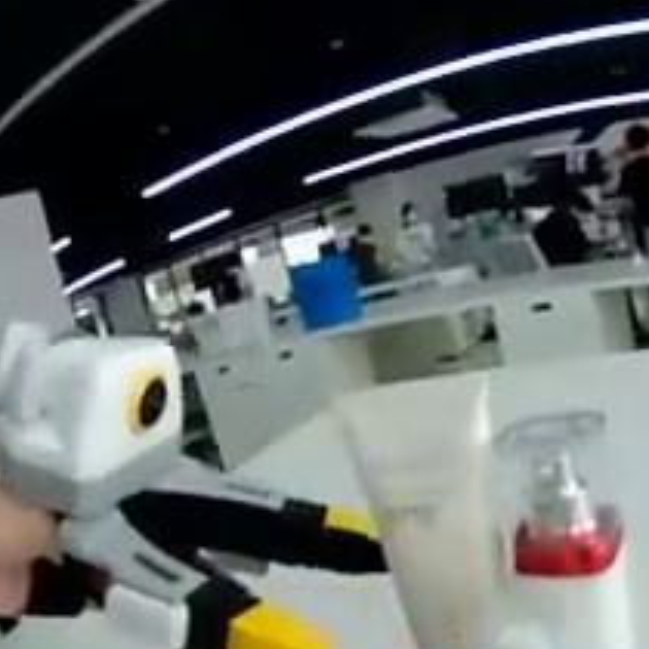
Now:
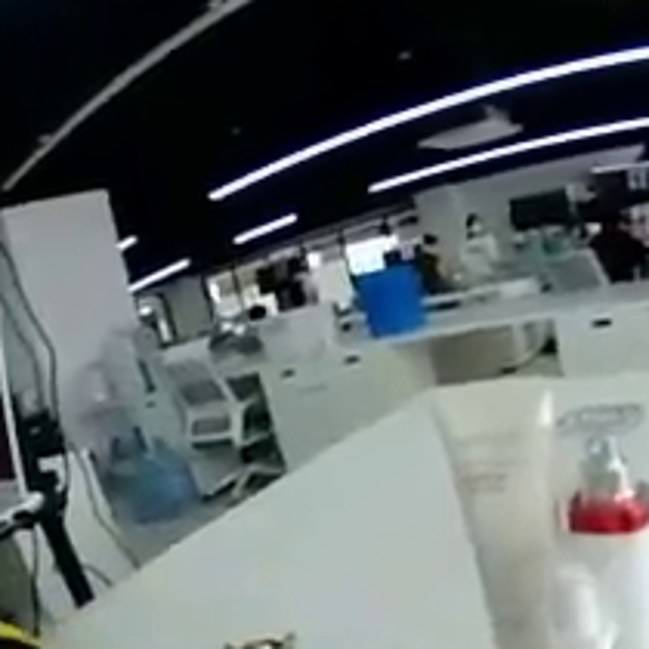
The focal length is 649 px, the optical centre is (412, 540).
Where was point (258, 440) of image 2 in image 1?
[196, 438]
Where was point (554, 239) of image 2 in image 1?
[492, 225]
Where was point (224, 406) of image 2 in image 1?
hidden
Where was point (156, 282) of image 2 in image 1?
[91, 283]
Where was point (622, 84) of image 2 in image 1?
[560, 68]
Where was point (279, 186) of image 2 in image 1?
[213, 181]
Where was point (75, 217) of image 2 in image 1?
[8, 220]
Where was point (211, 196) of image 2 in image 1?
[144, 193]
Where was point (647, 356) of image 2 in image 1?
[590, 340]
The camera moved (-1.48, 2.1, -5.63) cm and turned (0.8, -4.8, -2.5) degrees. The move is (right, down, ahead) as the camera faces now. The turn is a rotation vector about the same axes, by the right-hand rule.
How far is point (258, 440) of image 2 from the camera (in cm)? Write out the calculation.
In image 1: (196, 438)
Lens distortion: too large to triangulate
Estimated depth: about 353.7 cm
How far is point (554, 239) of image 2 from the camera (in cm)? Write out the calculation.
In image 1: (492, 225)
Lens distortion: too large to triangulate
Estimated depth: about 506.5 cm
